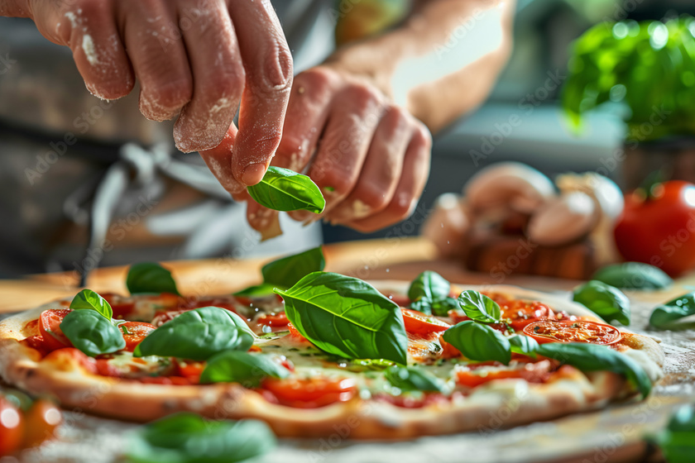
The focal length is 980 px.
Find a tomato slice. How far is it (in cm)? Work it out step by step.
Pixel: (572, 331)
Opposite edges: (523, 329), (620, 334)
Size in pixels = √((620 - 523)² + (334 - 329)²) = 97 px
Physical size ≈ 4.9 cm
Distance from the camera = focal length · physical size / size in pixels = 980 · 4.9 / 97 = 49.5 cm
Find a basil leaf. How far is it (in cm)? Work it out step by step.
Pixel: (347, 317)
Opposite edges: (277, 288), (406, 345)
Size in pixels = √((406 - 277)² + (345 - 288)²) = 141 px
Physical size ≈ 6.4 cm
Distance from the camera = focal length · physical size / size in pixels = 980 · 6.4 / 141 = 44.5 cm
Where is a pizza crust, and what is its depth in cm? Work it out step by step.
Pixel: (319, 421)
Opposite edges: (2, 376), (657, 376)
Size in pixels = 657 - 2 = 655 px
Physical size ≈ 26.6 cm
Distance from the camera = focal length · physical size / size in pixels = 980 · 26.6 / 655 = 39.8 cm
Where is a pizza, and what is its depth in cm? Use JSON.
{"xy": [329, 356], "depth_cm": 46.6}
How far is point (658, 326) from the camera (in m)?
0.546
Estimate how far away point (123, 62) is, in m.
0.431
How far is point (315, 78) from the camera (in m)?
0.582
